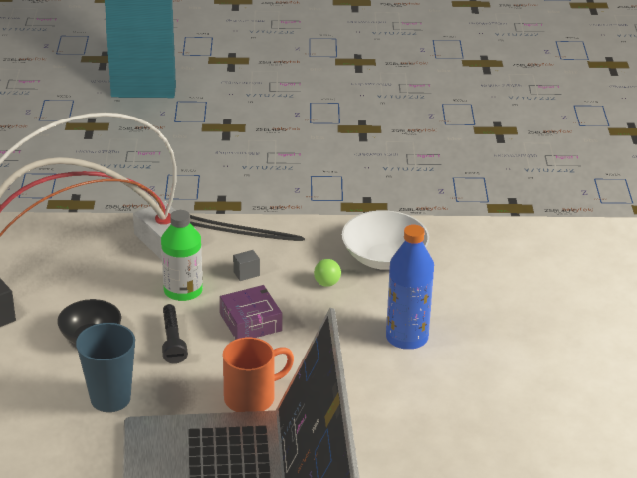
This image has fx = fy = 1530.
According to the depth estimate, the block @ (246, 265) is 8.1 feet from the camera.
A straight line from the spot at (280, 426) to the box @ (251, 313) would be 0.8 feet long.
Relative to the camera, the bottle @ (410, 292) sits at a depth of 7.5 feet.
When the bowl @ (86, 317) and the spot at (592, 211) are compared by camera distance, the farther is the spot at (592, 211).
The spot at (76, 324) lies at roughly 7.8 feet from the camera.
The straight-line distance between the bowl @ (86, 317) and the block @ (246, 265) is 0.9 feet.
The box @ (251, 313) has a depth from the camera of 7.8 feet.
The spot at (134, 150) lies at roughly 13.4 feet from the camera.
